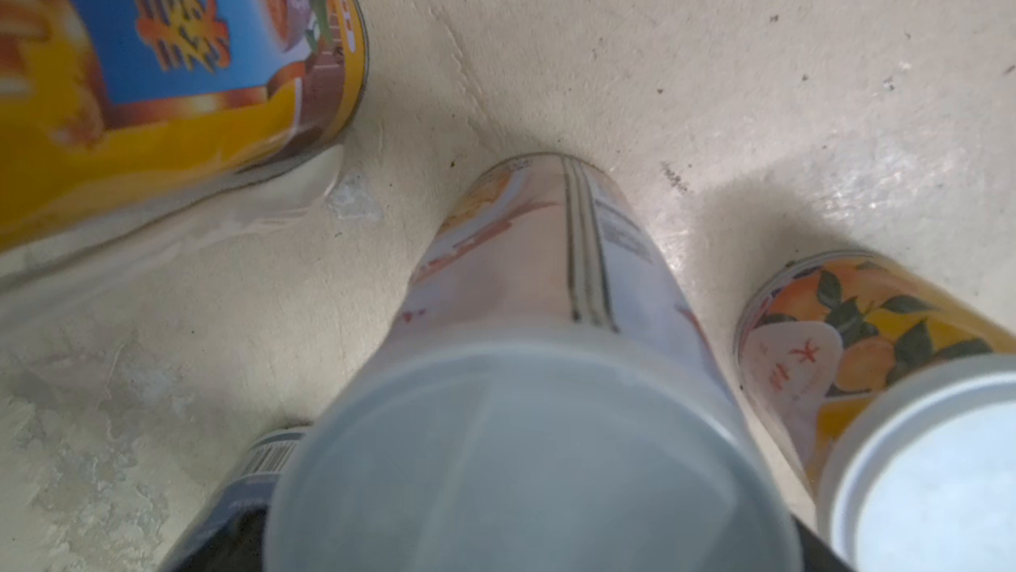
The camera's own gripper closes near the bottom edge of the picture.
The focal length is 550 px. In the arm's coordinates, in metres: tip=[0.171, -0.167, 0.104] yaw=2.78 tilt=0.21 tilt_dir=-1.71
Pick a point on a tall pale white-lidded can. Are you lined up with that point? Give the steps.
Tall pale white-lidded can: pixel (531, 513)
Where the gripper would land: (534, 312)
Gap right in the image ≈ 0.003 m
Gap up in the image ≈ 0.029 m (as if seen from straight overhead; perspective puts the point's pixel below the landing spot)
Image right, in the arm's axes = (cos(yaw), sin(yaw)) = (cos(2.78), sin(2.78)) = (-0.935, 0.354)
Image up, in the arm's axes = (-sin(yaw), cos(yaw)) = (-0.354, -0.935)
Move = gap right × image right + gap up × image up = 0.003 × (-0.935, 0.354) + 0.029 × (-0.354, -0.935) = (-0.013, -0.026) m
Target = tip + move = (0.171, -0.167) + (-0.013, -0.026) = (0.158, -0.193) m
Length of the move = √((-0.013)² + (-0.026)²) = 0.029 m
Lined up (within 0.02 m)? 0.029 ≥ 0.02, so no
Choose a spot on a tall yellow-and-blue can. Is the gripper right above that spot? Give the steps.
Tall yellow-and-blue can: pixel (59, 32)
Where the gripper would land: (534, 312)
Gap right in the image ≈ -0.053 m
Gap up in the image ≈ 0.078 m
Image right, in the arm's axes = (cos(yaw), sin(yaw)) = (cos(2.78), sin(2.78)) = (-0.935, 0.354)
Image up, in the arm's axes = (-sin(yaw), cos(yaw)) = (-0.354, -0.935)
Move = gap right × image right + gap up × image up = -0.053 × (-0.935, 0.354) + 0.078 × (-0.354, -0.935) = (0.022, -0.092) m
Target = tip + move = (0.171, -0.167) + (0.022, -0.092) = (0.193, -0.259) m
Length of the move = √(0.022² + (-0.092)²) = 0.095 m
Lined up (within 0.02 m)? 0.095 ≥ 0.02, so no
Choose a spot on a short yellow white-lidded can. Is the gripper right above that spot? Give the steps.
Short yellow white-lidded can: pixel (985, 501)
Where the gripper would land: (534, 312)
Gap right in the image ≈ 0.092 m
Gap up in the image ≈ -0.003 m
Image right, in the arm's axes = (cos(yaw), sin(yaw)) = (cos(2.78), sin(2.78)) = (-0.935, 0.354)
Image up, in the arm's axes = (-sin(yaw), cos(yaw)) = (-0.354, -0.935)
Move = gap right × image right + gap up × image up = 0.092 × (-0.935, 0.354) + (-0.003) × (-0.354, -0.935) = (-0.085, 0.035) m
Target = tip + move = (0.171, -0.167) + (-0.085, 0.035) = (0.086, -0.132) m
Length of the move = √((-0.085)² + 0.035²) = 0.092 m
Lined up (within 0.02 m)? 0.092 ≥ 0.02, so no
